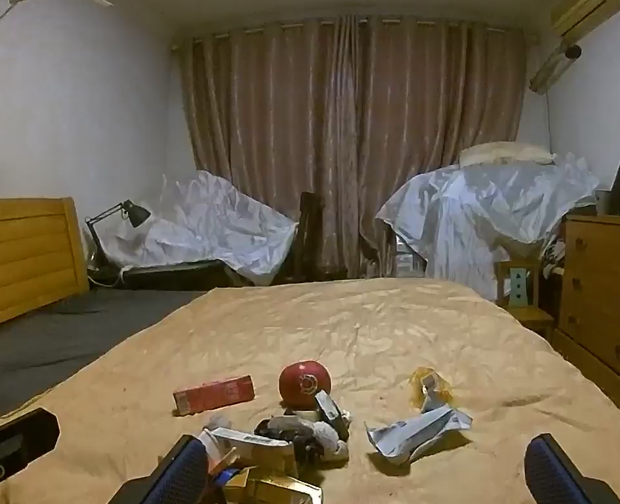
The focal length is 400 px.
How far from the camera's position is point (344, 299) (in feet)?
4.244

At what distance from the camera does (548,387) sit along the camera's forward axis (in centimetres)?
50.8

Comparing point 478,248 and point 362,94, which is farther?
point 362,94

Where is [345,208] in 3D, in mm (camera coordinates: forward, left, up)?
(2728, -241, 300)

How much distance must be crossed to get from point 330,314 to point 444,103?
86.19 inches

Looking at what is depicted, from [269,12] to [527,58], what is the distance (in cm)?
205.7

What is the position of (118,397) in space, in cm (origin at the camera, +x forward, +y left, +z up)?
(63.0, 36.2, -24.7)

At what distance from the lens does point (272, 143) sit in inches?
111.98

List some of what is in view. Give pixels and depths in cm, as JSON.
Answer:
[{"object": "yellow wrapper", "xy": [429, 386], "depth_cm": 50.8}, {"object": "crumpled white wrapper", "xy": [418, 434], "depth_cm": 40.1}, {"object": "wooden dresser", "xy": [617, 286], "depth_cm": 114.7}, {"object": "gold packet", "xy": [273, 492], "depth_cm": 33.0}, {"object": "red box", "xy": [214, 393], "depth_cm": 56.3}]

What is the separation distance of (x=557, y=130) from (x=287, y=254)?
2112mm

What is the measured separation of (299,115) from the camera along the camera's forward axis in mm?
2792

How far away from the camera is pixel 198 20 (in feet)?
9.009

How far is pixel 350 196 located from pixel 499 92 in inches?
56.35

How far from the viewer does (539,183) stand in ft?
6.472

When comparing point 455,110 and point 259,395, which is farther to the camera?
point 455,110

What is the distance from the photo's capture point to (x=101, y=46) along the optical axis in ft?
6.577

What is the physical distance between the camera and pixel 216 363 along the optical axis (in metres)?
0.785

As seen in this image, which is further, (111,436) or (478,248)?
(478,248)
